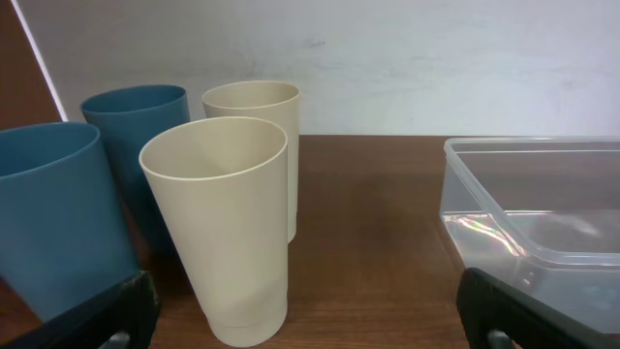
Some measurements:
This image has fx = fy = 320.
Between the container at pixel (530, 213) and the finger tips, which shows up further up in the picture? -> The container at pixel (530, 213) is further up in the picture.
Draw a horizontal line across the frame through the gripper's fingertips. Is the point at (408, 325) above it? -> No.
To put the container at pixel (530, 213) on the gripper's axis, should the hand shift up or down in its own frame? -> The gripper should go down.
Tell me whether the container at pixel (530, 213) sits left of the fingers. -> no
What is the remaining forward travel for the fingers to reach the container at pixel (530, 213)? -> 265 mm or so.
